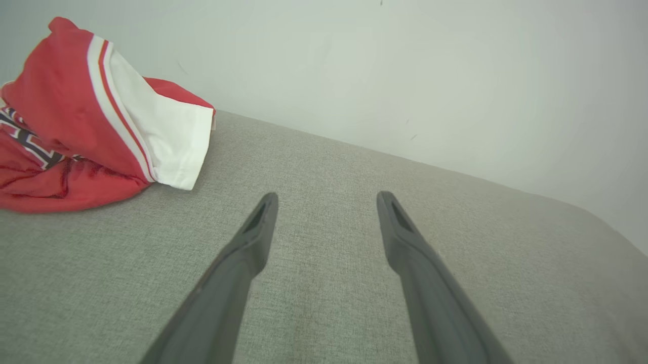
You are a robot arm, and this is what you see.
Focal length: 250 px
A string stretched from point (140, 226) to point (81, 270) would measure 5.1 centimeters.
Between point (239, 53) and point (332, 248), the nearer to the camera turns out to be point (332, 248).
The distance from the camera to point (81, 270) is 17.1 centimeters.
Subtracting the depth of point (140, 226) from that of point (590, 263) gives 12.7 centimeters.
